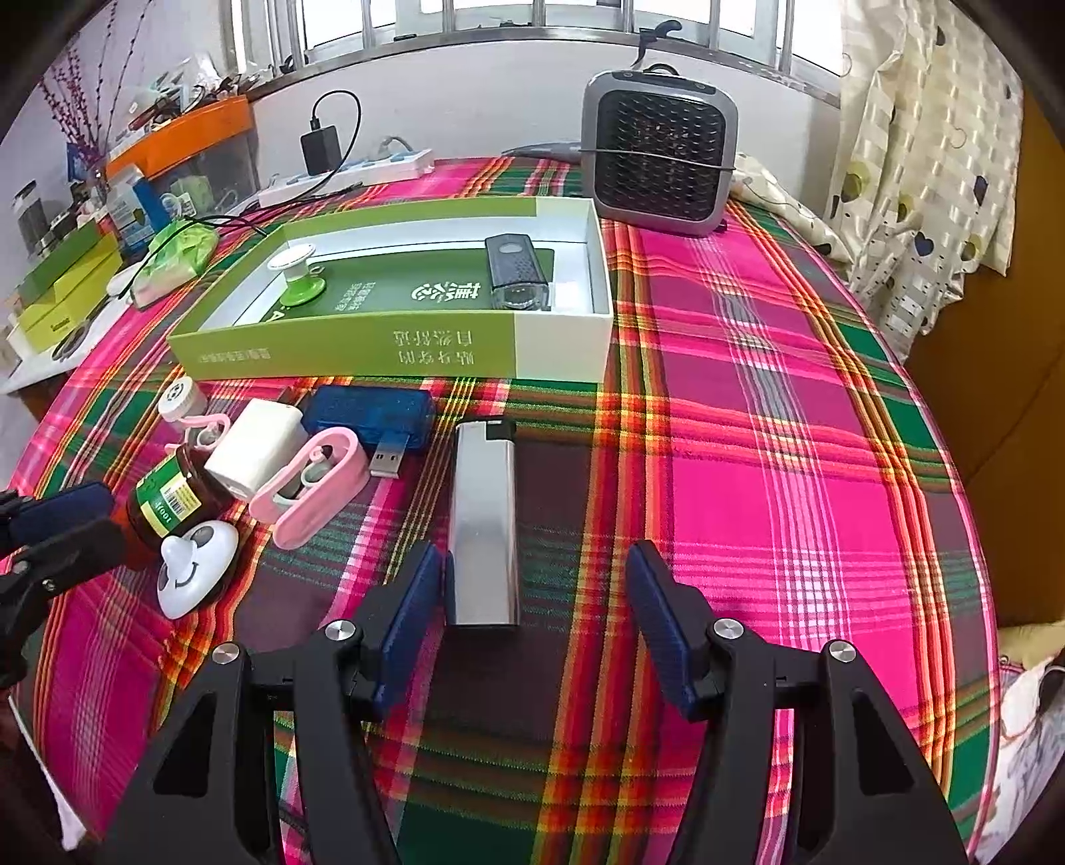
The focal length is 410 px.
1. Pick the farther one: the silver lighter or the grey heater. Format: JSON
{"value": "grey heater"}
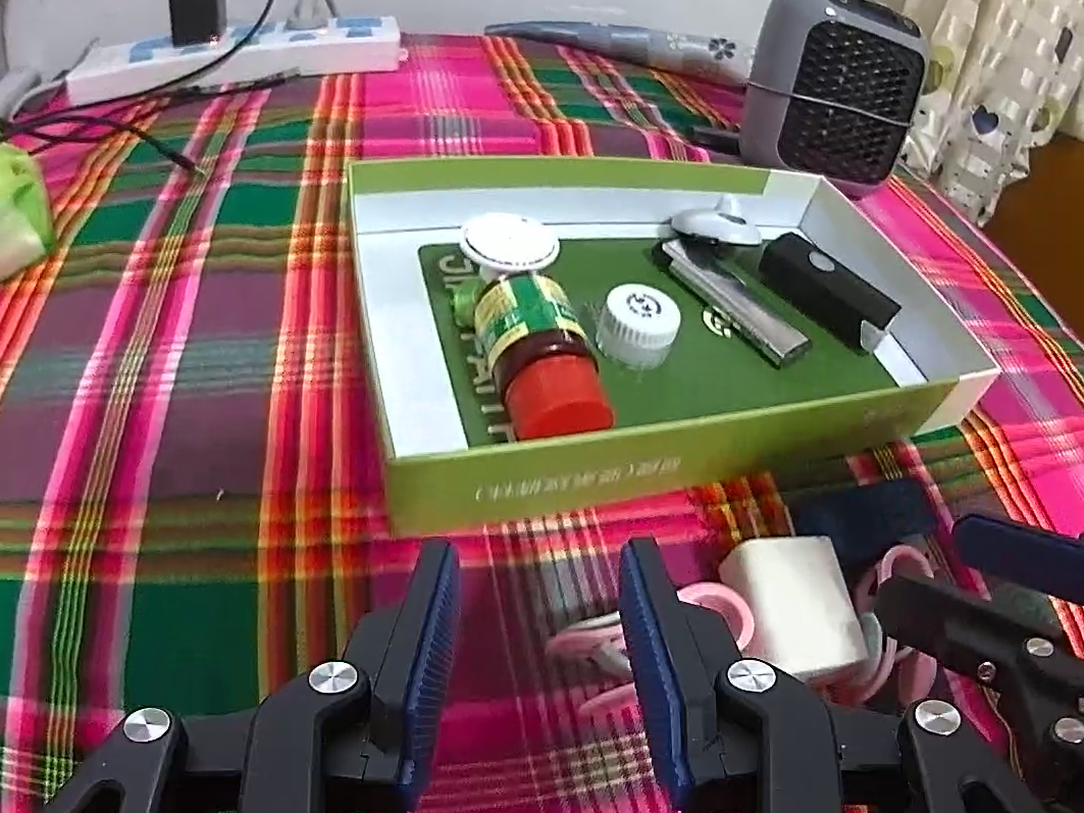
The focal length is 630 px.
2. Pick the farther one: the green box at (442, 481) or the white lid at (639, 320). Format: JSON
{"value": "white lid"}
